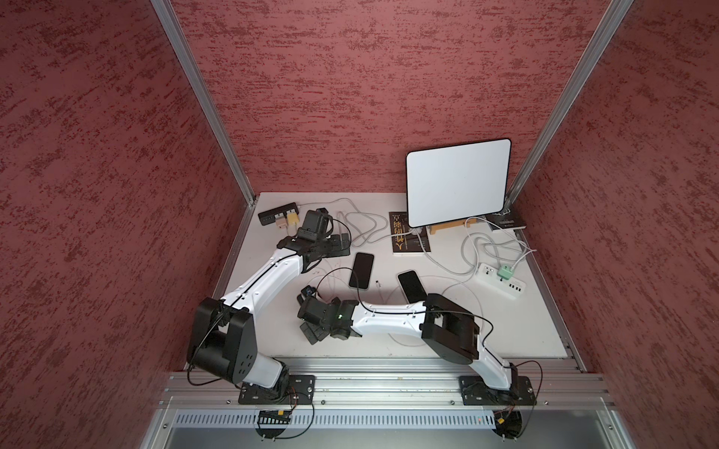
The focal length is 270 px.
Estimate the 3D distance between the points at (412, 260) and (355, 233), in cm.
25.5
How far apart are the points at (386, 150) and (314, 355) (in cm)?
77.0
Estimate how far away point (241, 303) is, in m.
0.458
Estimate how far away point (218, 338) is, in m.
0.463
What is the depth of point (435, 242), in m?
1.087
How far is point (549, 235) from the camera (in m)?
1.008
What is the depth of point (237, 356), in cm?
42.5
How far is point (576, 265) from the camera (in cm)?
89.0
